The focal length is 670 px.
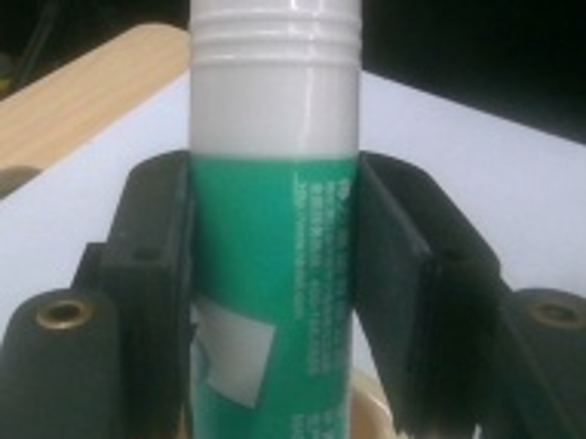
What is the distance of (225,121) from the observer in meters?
0.084

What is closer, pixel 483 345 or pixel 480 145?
pixel 483 345

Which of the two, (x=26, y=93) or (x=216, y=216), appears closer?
(x=216, y=216)

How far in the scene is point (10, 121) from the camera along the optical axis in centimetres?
45.6

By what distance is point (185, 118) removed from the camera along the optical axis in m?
0.449

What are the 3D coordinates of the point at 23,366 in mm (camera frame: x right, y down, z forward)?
(-24, 13, 57)

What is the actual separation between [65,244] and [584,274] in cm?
28.3

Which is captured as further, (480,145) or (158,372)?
(480,145)

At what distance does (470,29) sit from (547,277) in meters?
0.546

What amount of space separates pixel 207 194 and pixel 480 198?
36.2 cm

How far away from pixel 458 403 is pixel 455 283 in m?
0.015

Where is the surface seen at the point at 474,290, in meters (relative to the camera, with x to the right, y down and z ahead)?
(0.018, 0.007, 0.073)

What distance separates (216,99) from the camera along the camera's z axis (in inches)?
3.30

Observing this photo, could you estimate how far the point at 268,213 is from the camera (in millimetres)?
85

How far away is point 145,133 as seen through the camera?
43.1 cm

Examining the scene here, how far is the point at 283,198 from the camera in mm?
84

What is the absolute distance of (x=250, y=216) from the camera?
0.279 feet

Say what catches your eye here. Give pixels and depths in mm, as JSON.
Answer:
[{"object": "glue stick", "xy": [271, 259], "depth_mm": 86}]
